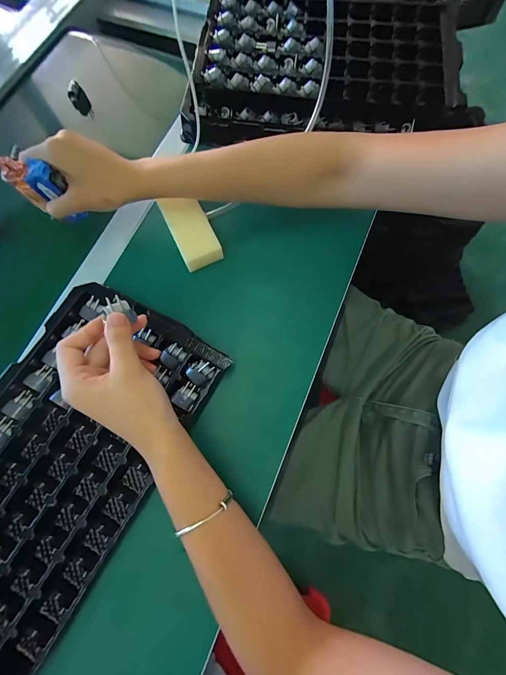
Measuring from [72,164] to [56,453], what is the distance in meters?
0.317

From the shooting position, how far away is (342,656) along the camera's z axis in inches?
8.89

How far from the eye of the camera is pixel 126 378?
24.0 cm

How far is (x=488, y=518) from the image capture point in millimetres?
205

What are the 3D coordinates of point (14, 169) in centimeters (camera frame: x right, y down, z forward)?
(-25.9, -18.2, 31.8)

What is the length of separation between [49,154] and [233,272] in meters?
0.236

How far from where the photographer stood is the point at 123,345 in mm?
247

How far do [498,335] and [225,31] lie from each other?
514 millimetres

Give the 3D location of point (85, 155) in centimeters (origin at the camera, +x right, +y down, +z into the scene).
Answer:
(-18.2, -19.8, 31.9)

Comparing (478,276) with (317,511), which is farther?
(478,276)

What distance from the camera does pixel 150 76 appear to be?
1.904ft

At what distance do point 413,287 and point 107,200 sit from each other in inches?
38.13

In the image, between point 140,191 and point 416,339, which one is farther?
point 416,339

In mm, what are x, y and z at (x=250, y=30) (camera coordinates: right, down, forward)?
(-3, -445, 421)

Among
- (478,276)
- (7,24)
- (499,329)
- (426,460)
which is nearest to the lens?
(499,329)

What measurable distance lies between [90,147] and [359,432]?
20.17 inches

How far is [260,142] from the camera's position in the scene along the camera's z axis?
0.313 metres

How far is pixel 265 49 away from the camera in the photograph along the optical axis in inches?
16.49

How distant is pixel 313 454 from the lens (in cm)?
45.5

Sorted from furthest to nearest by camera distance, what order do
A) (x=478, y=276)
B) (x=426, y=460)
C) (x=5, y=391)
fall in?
(x=478, y=276) > (x=426, y=460) > (x=5, y=391)

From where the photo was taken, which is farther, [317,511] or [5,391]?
[317,511]

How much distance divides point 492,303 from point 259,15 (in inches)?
39.76

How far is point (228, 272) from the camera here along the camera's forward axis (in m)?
0.392
